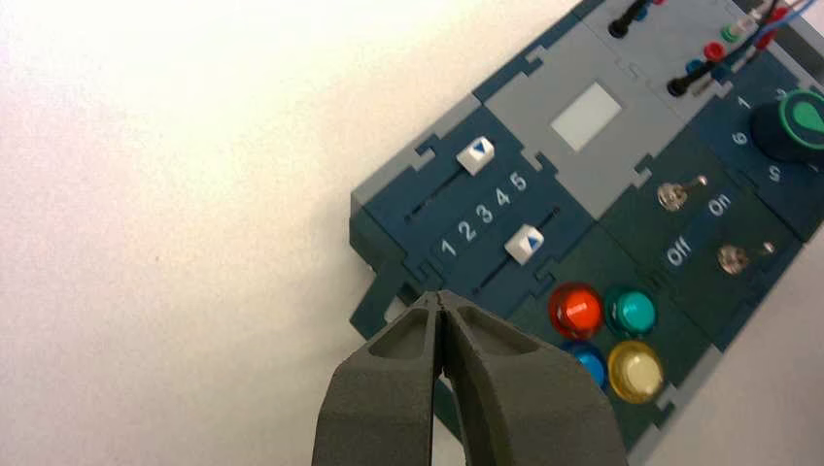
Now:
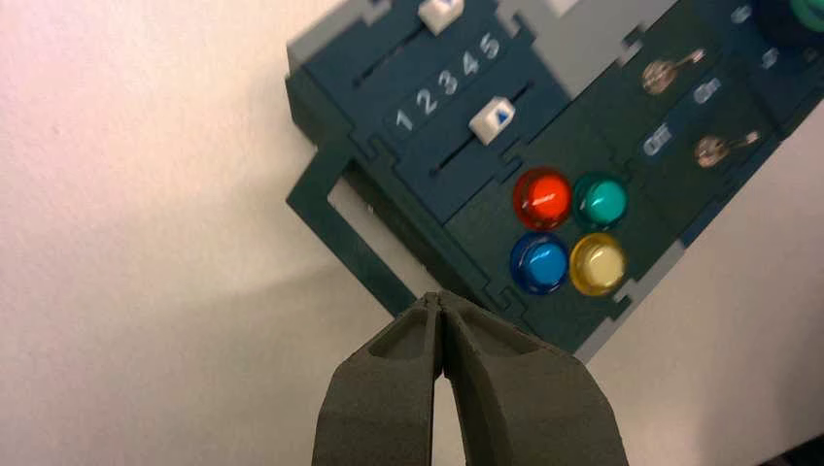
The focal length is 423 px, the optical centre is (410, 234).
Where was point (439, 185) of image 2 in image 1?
[481, 302]
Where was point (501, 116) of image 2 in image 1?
[532, 240]
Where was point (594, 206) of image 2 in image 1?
[625, 315]
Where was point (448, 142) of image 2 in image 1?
[487, 264]
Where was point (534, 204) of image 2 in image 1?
[569, 315]
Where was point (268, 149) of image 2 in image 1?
[328, 268]
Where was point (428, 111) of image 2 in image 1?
[468, 238]
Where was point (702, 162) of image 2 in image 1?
[724, 270]
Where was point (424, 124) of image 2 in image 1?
[466, 249]
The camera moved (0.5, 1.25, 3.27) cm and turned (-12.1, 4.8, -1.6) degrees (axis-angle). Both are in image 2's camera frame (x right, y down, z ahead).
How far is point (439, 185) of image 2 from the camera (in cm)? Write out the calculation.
Match in image 1: (481, 302)
Lens distortion: small
With the camera's turn undone = (481, 302) rotated by (12.1, -4.8, 1.6) degrees = (444, 213)
Parallax in y = 213 - 185 = 28 px
Pixels from centre = 213 - 234 = -21 px
Depth = (focal length · move down - pixels from centre · move ahead) / parallax = (423 · 1.25 - (-21) · 3.27) / 28 = (528.75 - (-68.67)) / 28 = 597.42 / 28 = 21.3 cm
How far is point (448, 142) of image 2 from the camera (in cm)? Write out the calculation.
Match in image 1: (487, 264)
Lens distortion: small
With the camera's turn undone = (487, 264) rotated by (12.1, -4.8, 1.6) degrees = (452, 176)
Parallax in y = 176 - 142 = 34 px
Pixels from centre = 176 - 234 = -58 px
Depth = (focal length · move down - pixels from centre · move ahead) / parallax = (423 · 1.25 - (-58) · 3.27) / 34 = (528.75 - (-189.66)) / 34 = 718.41 / 34 = 21.1 cm
